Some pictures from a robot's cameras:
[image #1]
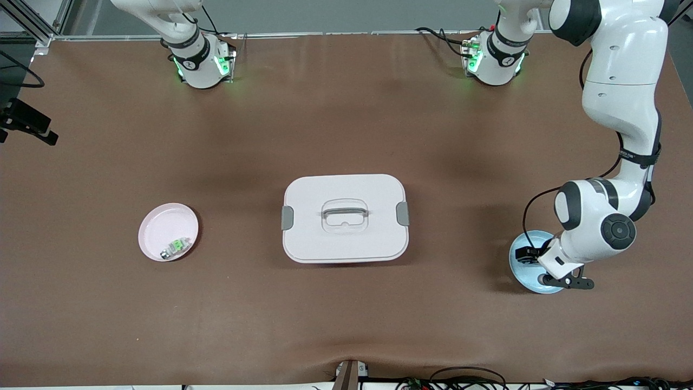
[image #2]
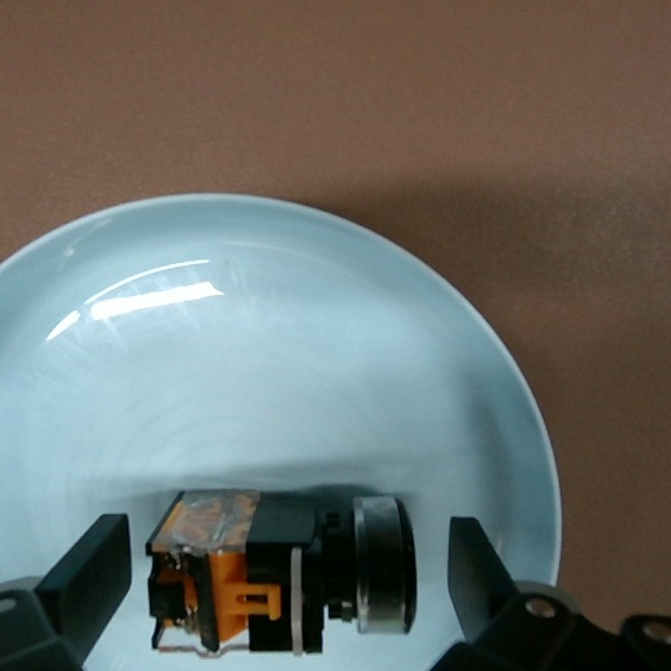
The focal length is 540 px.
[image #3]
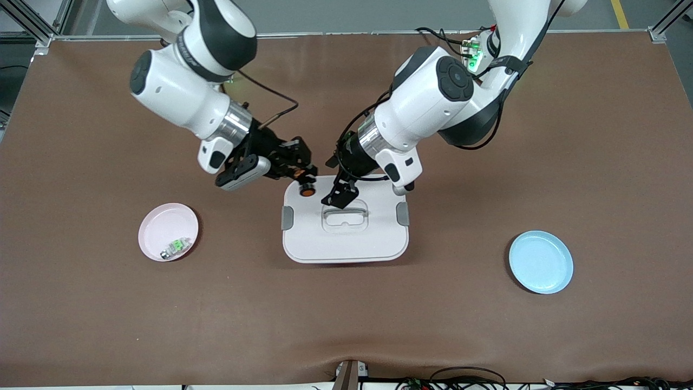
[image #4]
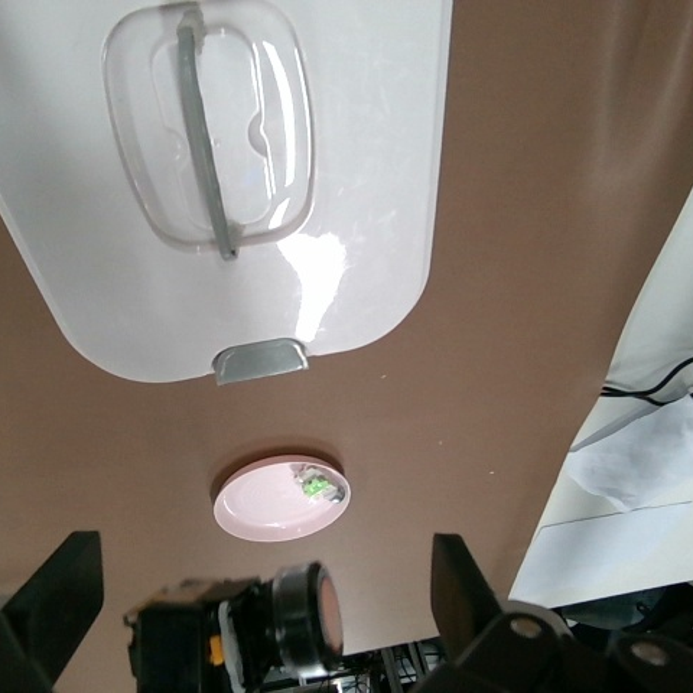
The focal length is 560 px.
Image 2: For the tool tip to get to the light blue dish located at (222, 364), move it 0.018m to the left, 0.057m up and 0.006m back.
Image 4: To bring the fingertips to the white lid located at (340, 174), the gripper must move 0.031m to the right, 0.147m up and 0.153m forward.
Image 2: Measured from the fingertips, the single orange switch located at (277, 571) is 0.034m away.
